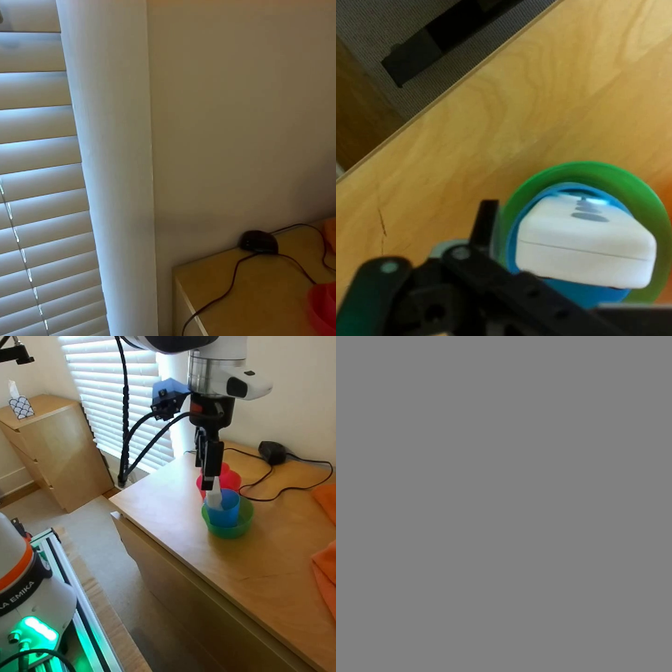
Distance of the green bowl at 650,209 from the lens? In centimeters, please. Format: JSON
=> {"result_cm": 24.6}
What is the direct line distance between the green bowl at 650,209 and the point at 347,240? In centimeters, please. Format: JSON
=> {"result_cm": 23.1}
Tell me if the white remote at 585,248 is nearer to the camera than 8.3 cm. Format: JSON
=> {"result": false}
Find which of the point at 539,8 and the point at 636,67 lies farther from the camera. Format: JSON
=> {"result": "point at 539,8"}
